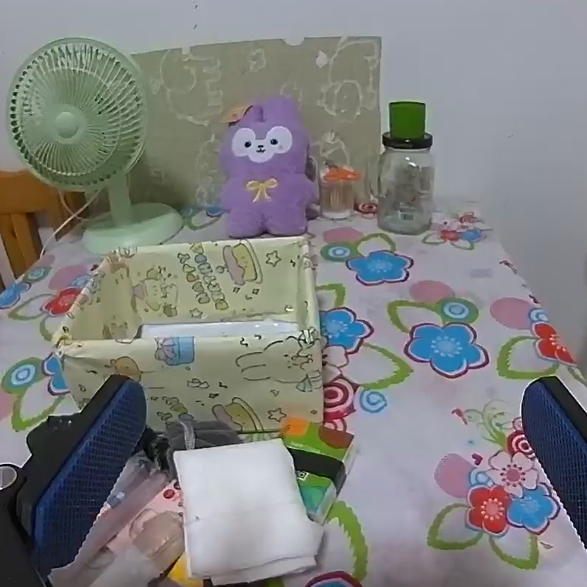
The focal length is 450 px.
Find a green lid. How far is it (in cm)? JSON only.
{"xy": [408, 116], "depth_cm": 59.3}
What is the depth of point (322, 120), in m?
0.730
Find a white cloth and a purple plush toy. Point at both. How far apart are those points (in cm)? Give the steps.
White cloth: pixel (248, 529), depth ≈ 20.9 cm
Purple plush toy: pixel (269, 193), depth ≈ 64.1 cm
Offset in the image plane ≈ 23.6 cm
Depth offset = 64.1 - 20.9 = 43.2 cm
Distance = sqrt(offset in the image plane^2 + depth offset^2) = sqrt(23.6^2 + 43.2^2) = 49.2 cm
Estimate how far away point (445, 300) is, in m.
0.495
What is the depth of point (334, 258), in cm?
59.2
